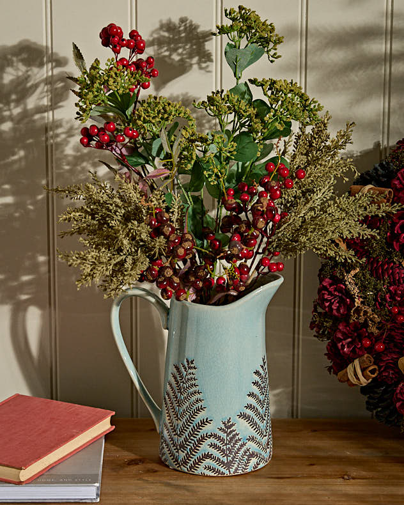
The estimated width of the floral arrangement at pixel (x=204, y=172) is 42.9 centimeters.
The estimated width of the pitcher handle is 7.2 centimeters.
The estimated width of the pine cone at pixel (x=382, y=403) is 5.5 centimeters.
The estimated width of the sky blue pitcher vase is 21.9 centimeters.
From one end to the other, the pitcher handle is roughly 19.9 centimeters.
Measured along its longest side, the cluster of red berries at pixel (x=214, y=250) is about 23.0 centimeters.
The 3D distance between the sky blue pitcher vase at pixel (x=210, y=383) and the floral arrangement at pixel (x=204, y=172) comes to 27.1 centimeters.
